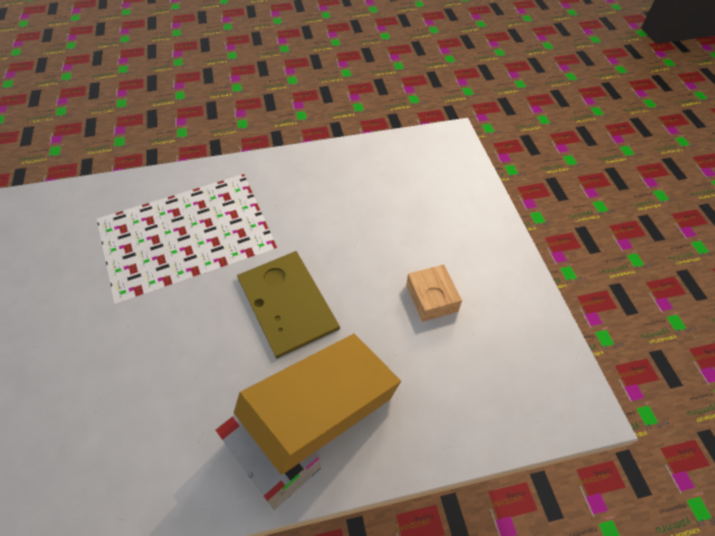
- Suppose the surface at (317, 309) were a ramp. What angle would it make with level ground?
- 0°
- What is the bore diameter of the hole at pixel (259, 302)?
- 0.7 inches
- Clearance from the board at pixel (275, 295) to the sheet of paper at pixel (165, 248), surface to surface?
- 1.2 inches
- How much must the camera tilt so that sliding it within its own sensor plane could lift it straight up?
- 55°
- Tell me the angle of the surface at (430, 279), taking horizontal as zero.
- 0°
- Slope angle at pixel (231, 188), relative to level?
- 0°
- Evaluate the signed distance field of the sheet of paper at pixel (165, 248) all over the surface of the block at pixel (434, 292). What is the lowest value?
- 9.8 inches
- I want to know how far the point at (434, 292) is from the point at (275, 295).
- 10.7 inches
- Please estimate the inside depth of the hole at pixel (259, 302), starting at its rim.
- 0.4 inches
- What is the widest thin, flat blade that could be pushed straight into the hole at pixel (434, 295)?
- 1.3 inches
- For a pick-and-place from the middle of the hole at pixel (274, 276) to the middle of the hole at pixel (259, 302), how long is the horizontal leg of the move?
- 2.3 inches
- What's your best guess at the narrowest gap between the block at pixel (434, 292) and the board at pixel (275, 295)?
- 5.4 inches
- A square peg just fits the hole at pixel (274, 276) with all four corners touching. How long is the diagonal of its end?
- 1.5 inches
